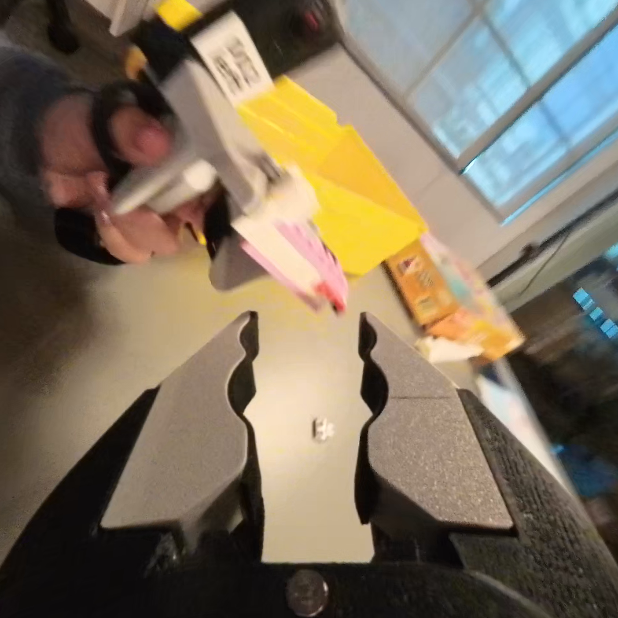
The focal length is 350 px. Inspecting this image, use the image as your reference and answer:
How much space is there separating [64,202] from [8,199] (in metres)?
0.054

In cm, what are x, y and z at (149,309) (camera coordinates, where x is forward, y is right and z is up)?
(23.5, -10.5, -0.3)

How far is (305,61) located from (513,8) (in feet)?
10.618

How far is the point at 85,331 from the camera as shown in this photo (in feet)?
0.649

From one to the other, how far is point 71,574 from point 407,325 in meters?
0.489

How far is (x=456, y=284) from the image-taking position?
0.565m

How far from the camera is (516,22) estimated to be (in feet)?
8.512

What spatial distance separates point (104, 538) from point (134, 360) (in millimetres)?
163

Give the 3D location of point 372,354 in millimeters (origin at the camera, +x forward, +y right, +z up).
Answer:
(105, 19, -15)

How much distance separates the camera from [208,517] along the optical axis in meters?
0.062

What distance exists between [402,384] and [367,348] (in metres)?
0.025

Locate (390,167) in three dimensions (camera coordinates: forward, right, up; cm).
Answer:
(306.4, 67.5, 113.4)

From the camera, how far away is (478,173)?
3.227m

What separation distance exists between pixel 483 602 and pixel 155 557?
1.98 inches

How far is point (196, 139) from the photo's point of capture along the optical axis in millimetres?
118

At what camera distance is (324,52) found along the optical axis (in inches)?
8.48

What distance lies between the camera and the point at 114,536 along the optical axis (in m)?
0.057

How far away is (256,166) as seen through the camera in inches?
4.39
